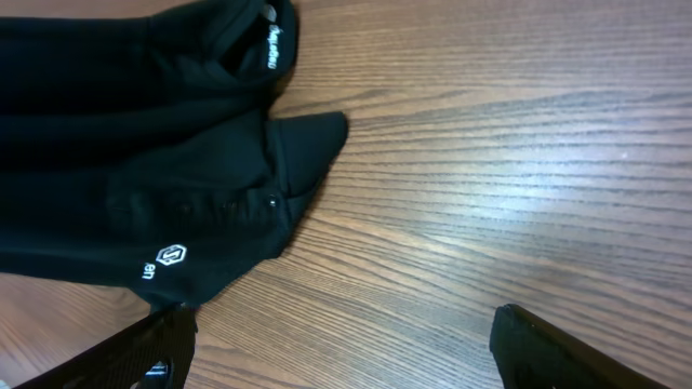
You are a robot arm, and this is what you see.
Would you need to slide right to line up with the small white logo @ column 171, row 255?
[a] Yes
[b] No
[b]
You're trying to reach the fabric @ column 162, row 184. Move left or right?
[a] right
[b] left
[b]
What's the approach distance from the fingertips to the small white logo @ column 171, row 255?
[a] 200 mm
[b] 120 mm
[a]
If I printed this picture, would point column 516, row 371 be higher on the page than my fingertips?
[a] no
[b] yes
[a]
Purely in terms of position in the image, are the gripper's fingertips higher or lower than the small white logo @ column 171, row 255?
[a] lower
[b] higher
[a]
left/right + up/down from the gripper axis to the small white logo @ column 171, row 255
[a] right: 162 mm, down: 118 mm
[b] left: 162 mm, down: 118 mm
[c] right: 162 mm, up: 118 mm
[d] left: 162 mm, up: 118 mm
[b]
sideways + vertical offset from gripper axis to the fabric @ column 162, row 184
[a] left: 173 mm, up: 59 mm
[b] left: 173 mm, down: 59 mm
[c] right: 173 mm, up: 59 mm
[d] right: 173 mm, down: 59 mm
[b]
